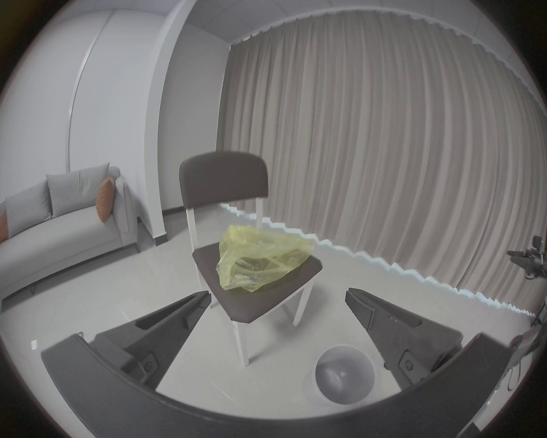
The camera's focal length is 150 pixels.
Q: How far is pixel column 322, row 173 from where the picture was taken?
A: 144 centimetres
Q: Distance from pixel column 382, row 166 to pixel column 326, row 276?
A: 107 centimetres
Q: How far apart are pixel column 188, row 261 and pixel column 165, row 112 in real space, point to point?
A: 184 centimetres
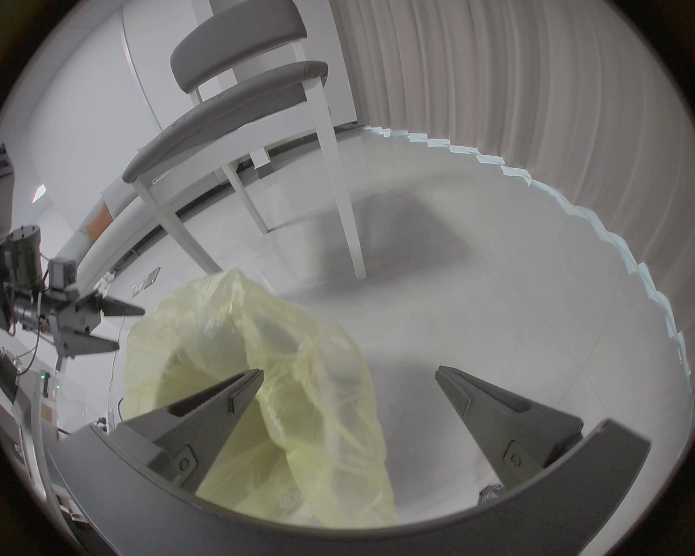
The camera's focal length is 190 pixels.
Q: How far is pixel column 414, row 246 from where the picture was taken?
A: 52 centimetres
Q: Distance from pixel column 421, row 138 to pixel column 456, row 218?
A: 114 centimetres
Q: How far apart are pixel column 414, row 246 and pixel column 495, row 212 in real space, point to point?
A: 36 centimetres
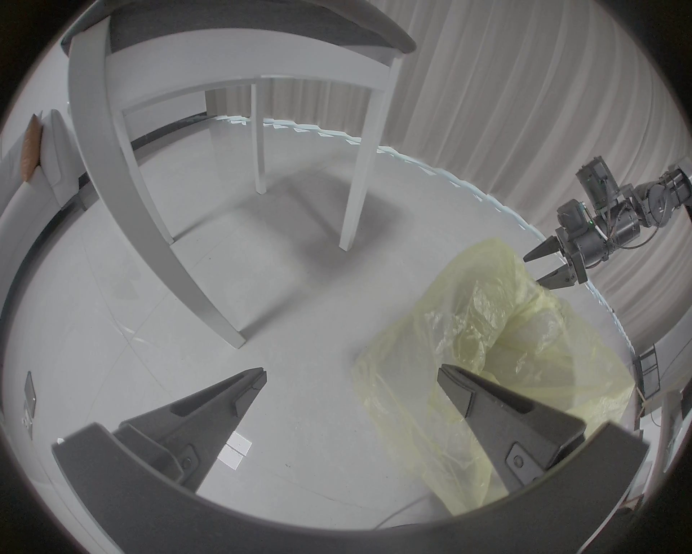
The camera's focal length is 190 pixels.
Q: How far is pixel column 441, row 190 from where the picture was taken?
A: 89 centimetres
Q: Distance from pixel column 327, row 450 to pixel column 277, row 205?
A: 63 centimetres
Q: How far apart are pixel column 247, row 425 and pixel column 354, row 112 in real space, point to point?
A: 154 centimetres
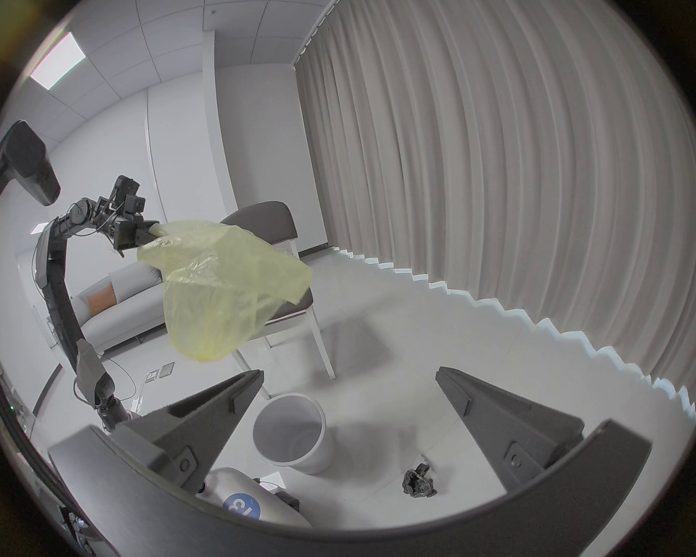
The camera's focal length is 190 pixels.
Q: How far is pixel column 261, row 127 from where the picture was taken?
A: 190 centimetres
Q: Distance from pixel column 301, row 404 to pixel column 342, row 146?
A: 213 centimetres
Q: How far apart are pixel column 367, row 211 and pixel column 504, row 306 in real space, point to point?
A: 144 centimetres
